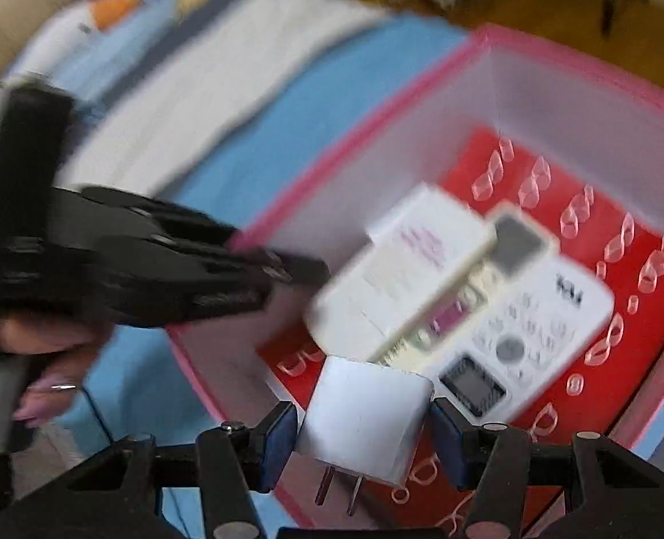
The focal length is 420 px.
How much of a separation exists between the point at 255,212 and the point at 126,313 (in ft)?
0.803

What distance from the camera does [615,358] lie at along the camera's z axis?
194 millimetres

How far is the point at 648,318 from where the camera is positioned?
196 millimetres

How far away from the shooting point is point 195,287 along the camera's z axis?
0.159 metres

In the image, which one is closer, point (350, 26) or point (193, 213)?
point (193, 213)

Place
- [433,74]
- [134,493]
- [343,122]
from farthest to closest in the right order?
[343,122]
[433,74]
[134,493]

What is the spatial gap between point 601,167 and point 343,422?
0.253m

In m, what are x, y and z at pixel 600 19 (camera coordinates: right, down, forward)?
(0.739, -0.747, 0.883)

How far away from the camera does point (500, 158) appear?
29.3 centimetres

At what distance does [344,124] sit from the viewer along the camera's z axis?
39.6 cm

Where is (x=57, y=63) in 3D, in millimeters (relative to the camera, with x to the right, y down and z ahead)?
(-528, -409, 622)

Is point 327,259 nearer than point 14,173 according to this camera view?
No

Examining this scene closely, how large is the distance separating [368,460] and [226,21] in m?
0.696

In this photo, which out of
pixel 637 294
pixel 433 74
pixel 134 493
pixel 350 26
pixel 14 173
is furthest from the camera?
pixel 350 26

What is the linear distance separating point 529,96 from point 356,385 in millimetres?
246

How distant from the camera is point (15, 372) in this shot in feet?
0.518

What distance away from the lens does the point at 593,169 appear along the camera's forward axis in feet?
0.838

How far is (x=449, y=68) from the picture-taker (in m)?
0.258

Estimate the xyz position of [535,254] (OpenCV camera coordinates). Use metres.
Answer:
(0.125, -0.012, 0.242)

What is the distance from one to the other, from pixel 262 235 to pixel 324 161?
2.20 inches

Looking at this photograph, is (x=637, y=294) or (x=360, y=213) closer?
(x=637, y=294)

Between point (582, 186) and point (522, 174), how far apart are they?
45mm

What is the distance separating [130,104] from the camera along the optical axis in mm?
582
